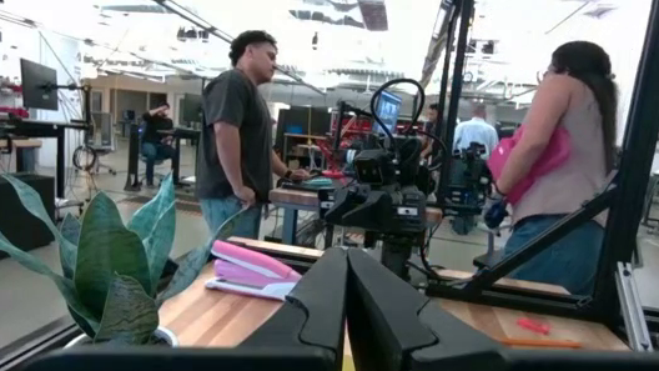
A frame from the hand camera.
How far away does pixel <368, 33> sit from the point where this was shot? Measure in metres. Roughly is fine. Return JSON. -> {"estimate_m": 4.6}
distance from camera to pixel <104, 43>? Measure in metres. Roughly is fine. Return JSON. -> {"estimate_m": 4.7}
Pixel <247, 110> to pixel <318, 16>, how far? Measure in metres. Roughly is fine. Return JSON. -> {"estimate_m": 3.5}
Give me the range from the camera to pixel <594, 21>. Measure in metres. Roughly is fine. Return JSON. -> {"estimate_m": 4.2}
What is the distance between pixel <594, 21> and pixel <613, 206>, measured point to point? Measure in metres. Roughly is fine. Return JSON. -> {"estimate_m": 4.5}
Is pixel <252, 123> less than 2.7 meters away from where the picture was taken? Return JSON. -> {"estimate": true}
